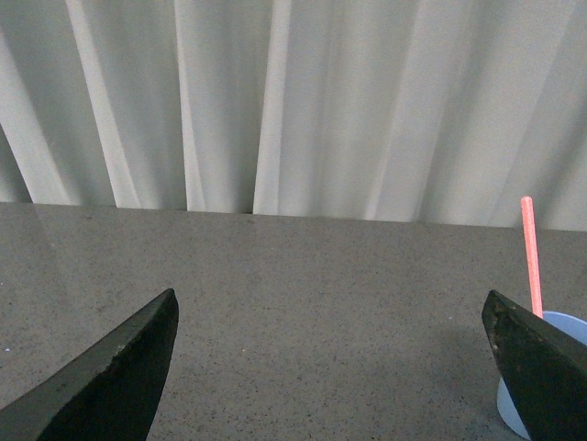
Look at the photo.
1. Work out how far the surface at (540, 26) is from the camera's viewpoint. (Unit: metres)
about 0.480m
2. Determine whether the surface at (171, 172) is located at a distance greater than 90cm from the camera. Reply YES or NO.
NO
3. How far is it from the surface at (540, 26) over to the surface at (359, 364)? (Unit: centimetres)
about 49.4cm
